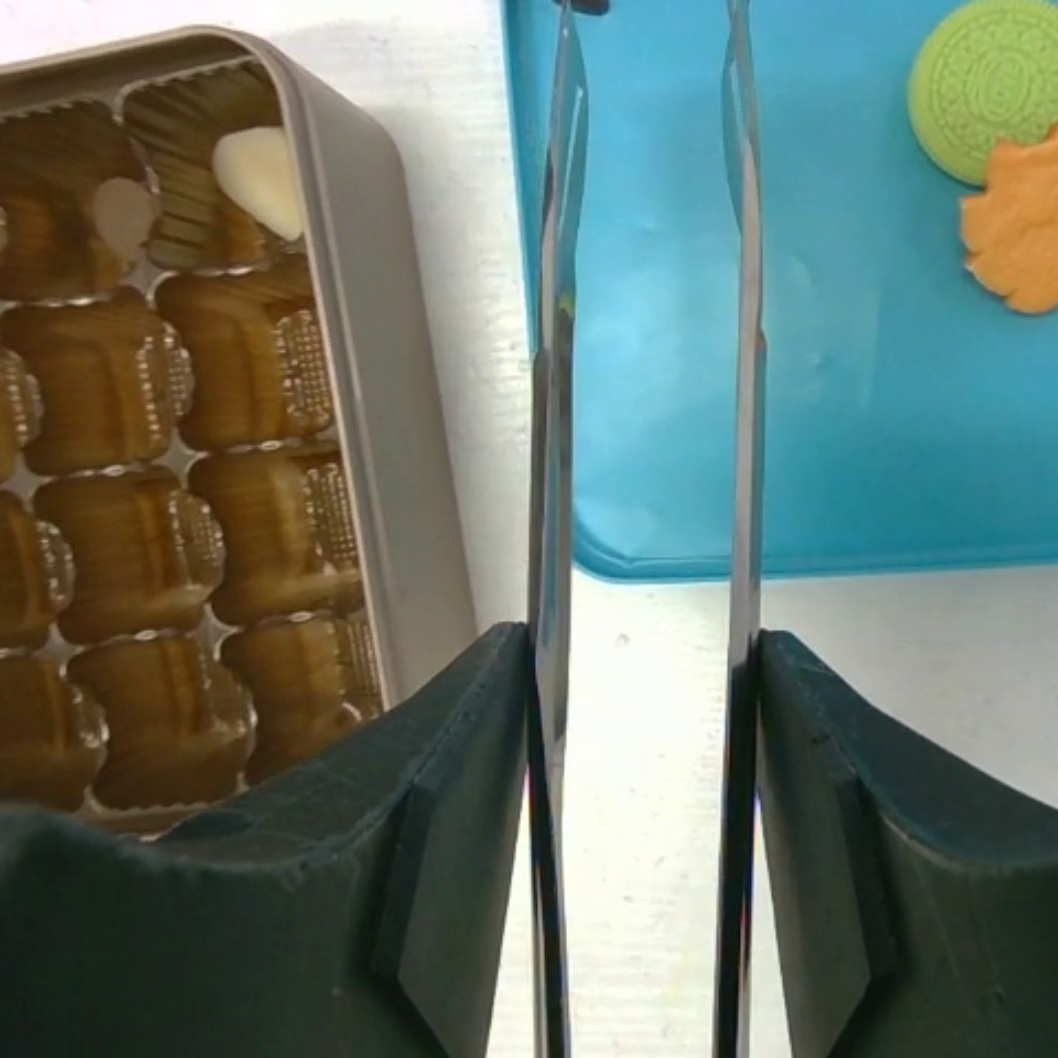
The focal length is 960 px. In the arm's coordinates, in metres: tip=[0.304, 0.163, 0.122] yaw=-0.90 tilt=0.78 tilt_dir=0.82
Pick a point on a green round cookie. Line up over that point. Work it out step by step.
Green round cookie: pixel (1006, 76)
Where the gripper would land: (705, 552)
Offset right in the image ≈ 0.072 m
Offset up in the image ≈ 0.118 m
Image right, in the arm's axes = (cos(yaw), sin(yaw)) = (cos(-0.90), sin(-0.90)) = (0.622, -0.783)
Image up, in the arm's axes = (-sin(yaw), cos(yaw)) = (0.783, 0.622)
Move = offset right × image right + offset up × image up = 0.072 × (0.622, -0.783) + 0.118 × (0.783, 0.622) = (0.137, 0.017) m
Target = tip + move = (0.304, 0.163) + (0.137, 0.017) = (0.441, 0.180) m
Distance to move = √(0.137² + 0.017²) = 0.138 m
Already lined up (within 0.02 m)? 0.138 ≥ 0.02, so no
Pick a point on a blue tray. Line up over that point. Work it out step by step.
Blue tray: pixel (992, 439)
Where the gripper would land: (705, 552)
Offset right in the image ≈ 0.074 m
Offset up in the image ≈ 0.031 m
Image right, in the arm's axes = (cos(yaw), sin(yaw)) = (cos(-0.90), sin(-0.90)) = (0.622, -0.783)
Image up, in the arm's axes = (-sin(yaw), cos(yaw)) = (0.783, 0.622)
Move = offset right × image right + offset up × image up = 0.074 × (0.622, -0.783) + 0.031 × (0.783, 0.622) = (0.070, -0.039) m
Target = tip + move = (0.304, 0.163) + (0.070, -0.039) = (0.374, 0.124) m
Distance to move = √(0.070² + (-0.039)²) = 0.080 m
Already lined up (within 0.02 m)? 0.080 ≥ 0.02, so no
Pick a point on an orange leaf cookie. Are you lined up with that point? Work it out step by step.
Orange leaf cookie: pixel (1052, 225)
Where the gripper would land: (705, 552)
Offset right in the image ≈ 0.082 m
Offset up in the image ≈ 0.081 m
Image right, in the arm's axes = (cos(yaw), sin(yaw)) = (cos(-0.90), sin(-0.90)) = (0.622, -0.783)
Image up, in the arm's axes = (-sin(yaw), cos(yaw)) = (0.783, 0.622)
Move = offset right × image right + offset up × image up = 0.082 × (0.622, -0.783) + 0.081 × (0.783, 0.622) = (0.114, -0.014) m
Target = tip + move = (0.304, 0.163) + (0.114, -0.014) = (0.418, 0.149) m
Distance to move = √(0.114² + (-0.014)²) = 0.115 m
Lined up (within 0.02 m)? 0.115 ≥ 0.02, so no
